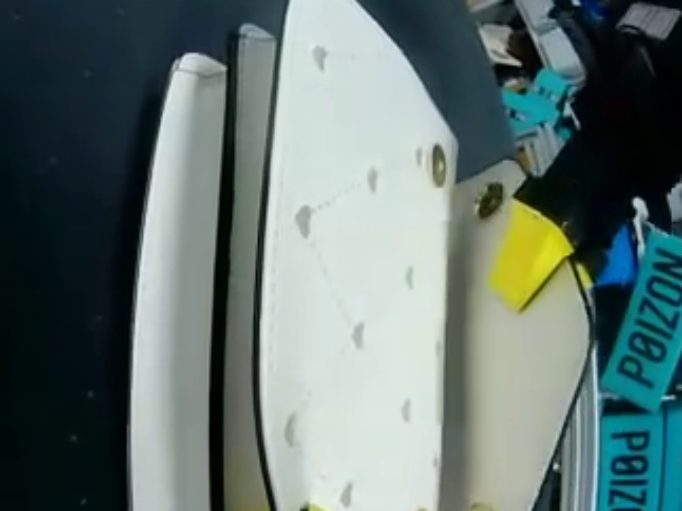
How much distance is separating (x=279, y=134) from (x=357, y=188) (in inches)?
1.31

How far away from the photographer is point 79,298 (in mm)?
118

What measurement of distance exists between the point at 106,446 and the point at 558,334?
164 millimetres

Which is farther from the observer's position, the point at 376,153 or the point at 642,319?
the point at 642,319

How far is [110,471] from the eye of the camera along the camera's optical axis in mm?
110

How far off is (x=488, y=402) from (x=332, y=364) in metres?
0.098

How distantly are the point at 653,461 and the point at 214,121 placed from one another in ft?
3.297

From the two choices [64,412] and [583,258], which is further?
[583,258]

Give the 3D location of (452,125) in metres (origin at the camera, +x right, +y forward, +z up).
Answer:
(0.101, 0.385, 0.119)

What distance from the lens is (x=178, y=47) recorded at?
0.173 m

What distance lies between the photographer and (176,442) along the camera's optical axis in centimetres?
12.3

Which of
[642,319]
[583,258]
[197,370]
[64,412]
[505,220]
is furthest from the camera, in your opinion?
[642,319]

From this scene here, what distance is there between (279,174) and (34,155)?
0.085m

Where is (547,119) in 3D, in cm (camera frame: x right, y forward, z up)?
(106.7, 207.1, 73.8)

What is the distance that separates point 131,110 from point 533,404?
19.1 cm

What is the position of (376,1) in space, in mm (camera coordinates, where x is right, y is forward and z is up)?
(37, 346, 225)

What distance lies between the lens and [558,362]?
0.506 feet

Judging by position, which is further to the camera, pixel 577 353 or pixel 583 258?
pixel 583 258

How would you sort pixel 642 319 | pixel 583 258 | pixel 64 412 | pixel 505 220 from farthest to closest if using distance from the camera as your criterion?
pixel 642 319
pixel 505 220
pixel 583 258
pixel 64 412

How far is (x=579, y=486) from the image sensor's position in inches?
29.84

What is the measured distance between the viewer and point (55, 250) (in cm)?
11.6

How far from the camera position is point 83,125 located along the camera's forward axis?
0.132m

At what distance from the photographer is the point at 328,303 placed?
113 mm
